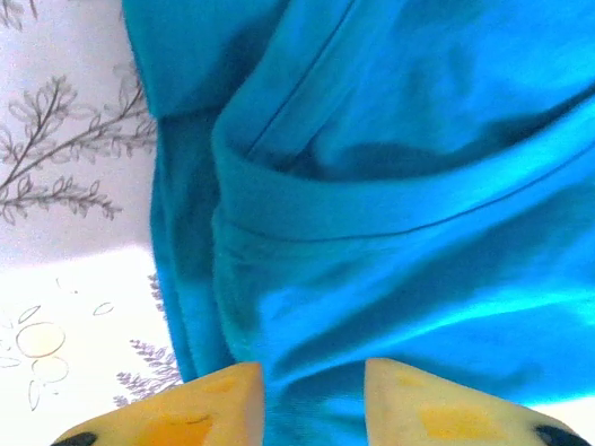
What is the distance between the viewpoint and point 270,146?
0.370 feet

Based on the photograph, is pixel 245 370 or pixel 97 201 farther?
pixel 97 201

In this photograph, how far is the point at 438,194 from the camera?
0.118 meters

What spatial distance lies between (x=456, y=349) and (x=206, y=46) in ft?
0.375

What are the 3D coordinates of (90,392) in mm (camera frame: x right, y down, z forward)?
(-64, 52, 136)

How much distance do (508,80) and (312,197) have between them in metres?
0.063

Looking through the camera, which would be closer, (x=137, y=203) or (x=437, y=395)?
(x=437, y=395)

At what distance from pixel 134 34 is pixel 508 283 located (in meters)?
0.121

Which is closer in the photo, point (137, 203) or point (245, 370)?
point (245, 370)

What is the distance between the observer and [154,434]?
0.071 metres

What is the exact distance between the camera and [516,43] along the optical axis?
4.56 inches

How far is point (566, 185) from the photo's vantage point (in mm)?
128

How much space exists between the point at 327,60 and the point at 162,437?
8.9cm

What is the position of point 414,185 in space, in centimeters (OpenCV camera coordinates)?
(3.1, -1.0, 11.6)

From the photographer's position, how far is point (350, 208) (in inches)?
4.51

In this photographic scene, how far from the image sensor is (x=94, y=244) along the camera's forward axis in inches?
4.95

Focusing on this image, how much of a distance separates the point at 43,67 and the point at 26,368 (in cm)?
8.6

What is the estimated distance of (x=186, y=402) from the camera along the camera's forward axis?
74 mm

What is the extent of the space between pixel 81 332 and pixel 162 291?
27 millimetres

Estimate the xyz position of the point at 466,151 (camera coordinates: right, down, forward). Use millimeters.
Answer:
(47, -20, 120)

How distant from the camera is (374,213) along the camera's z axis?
0.116m
